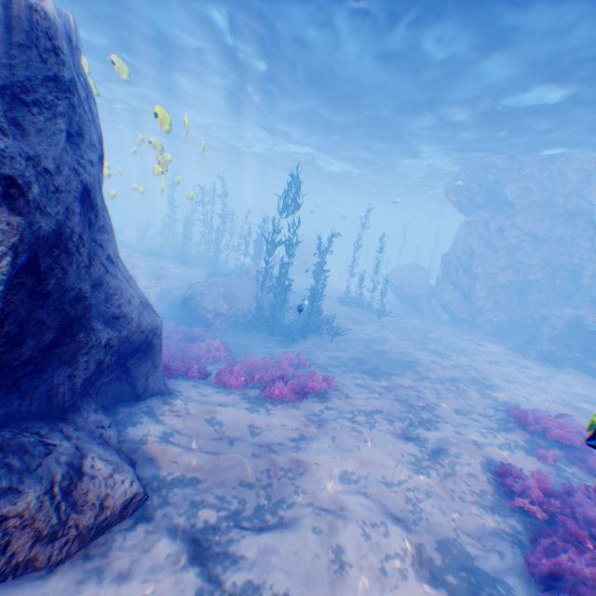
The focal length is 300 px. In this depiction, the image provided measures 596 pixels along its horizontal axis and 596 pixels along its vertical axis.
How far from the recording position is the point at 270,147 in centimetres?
3094

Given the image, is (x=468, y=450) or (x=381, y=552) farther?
(x=468, y=450)

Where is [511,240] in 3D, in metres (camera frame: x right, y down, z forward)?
(14.65, -3.92, 20.42)

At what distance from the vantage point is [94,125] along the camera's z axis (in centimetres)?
515

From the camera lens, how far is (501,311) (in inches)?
829

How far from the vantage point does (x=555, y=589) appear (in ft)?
14.3

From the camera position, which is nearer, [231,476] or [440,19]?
[231,476]

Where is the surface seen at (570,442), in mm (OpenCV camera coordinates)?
(7477, 3975, 8180)

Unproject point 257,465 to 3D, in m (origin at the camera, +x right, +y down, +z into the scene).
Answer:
(-0.76, 3.13, 5.59)

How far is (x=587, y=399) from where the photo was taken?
12.3 meters

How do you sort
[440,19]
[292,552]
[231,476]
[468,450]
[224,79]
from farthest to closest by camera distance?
[224,79] → [440,19] → [468,450] → [231,476] → [292,552]

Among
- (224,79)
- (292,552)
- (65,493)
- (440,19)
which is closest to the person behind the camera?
(65,493)

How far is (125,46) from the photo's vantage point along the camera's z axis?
649 inches

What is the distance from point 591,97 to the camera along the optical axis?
13.4 m

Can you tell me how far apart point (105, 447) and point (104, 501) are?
80 cm

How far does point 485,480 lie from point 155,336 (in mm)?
7694

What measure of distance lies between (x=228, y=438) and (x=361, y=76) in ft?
57.1

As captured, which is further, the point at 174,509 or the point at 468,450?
the point at 468,450

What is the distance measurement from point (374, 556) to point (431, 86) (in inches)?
730

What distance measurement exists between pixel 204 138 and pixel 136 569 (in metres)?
36.1

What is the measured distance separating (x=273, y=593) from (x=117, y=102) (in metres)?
34.2

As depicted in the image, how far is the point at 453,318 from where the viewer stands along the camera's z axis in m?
22.2

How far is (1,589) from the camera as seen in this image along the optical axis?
2791mm
